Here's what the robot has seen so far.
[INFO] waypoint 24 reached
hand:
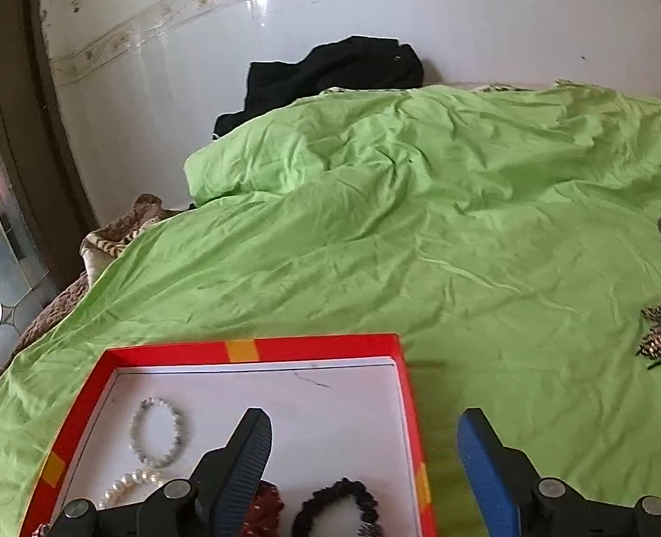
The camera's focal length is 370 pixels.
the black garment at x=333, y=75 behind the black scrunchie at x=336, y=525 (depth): 44 centimetres.
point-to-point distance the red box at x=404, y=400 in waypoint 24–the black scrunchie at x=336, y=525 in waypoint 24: 9 centimetres.
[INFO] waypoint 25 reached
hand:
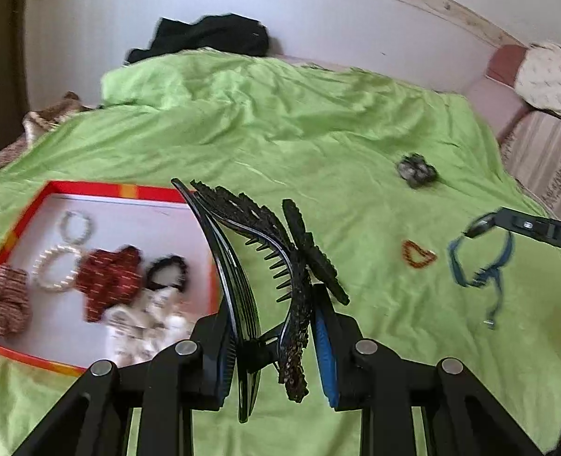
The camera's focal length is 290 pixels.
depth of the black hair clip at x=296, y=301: 10 centimetres.
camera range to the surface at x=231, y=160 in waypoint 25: 54 centimetres.
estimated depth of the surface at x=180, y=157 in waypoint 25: 50 centimetres.
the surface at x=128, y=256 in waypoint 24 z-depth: 49 centimetres.
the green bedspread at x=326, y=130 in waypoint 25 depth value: 64 centimetres.
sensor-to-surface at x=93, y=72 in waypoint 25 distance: 78 centimetres.
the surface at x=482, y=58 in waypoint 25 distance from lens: 79 centimetres.
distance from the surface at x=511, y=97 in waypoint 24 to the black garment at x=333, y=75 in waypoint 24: 31 centimetres.
